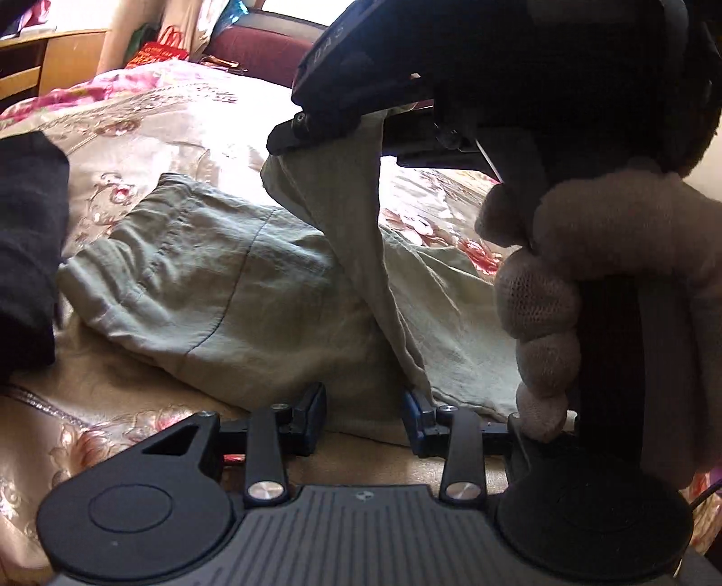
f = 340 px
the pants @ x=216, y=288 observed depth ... 167 millimetres
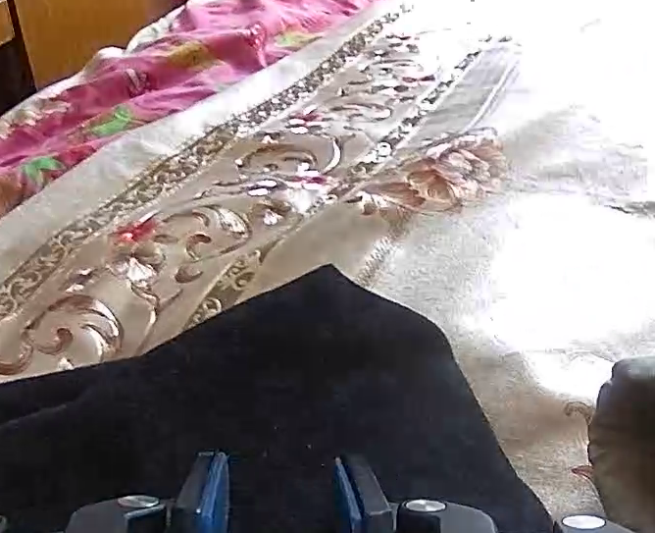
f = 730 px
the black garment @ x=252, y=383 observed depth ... 187 millimetres
